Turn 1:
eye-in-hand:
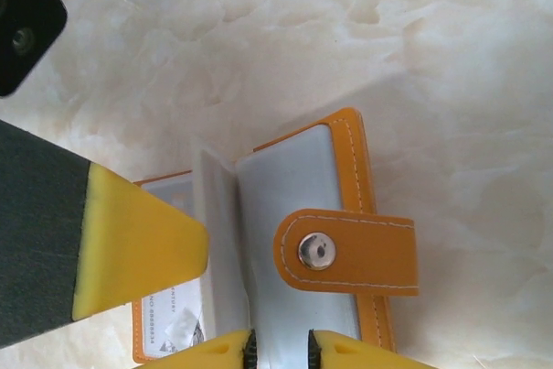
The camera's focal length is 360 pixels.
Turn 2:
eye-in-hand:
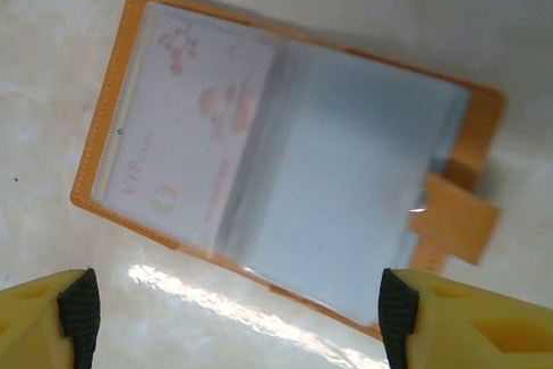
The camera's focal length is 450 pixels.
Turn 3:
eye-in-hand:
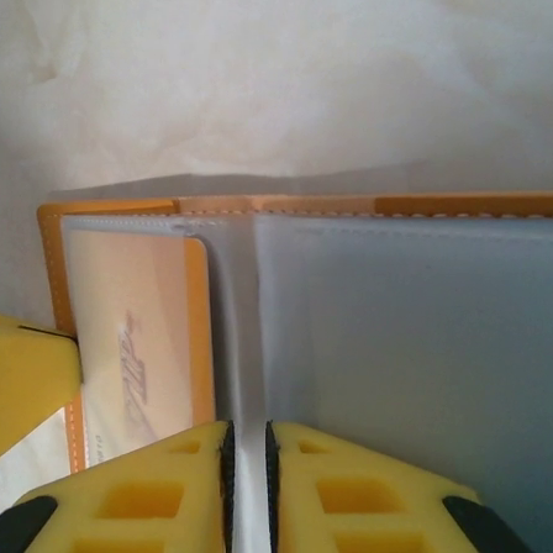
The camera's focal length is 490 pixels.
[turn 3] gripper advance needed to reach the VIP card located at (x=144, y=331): 0.9 inches
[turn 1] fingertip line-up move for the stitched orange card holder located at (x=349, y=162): right: 0.9 inches; up: 1.4 inches
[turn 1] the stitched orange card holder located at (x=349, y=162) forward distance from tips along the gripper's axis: 1.7 inches
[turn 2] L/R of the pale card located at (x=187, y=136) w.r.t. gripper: left
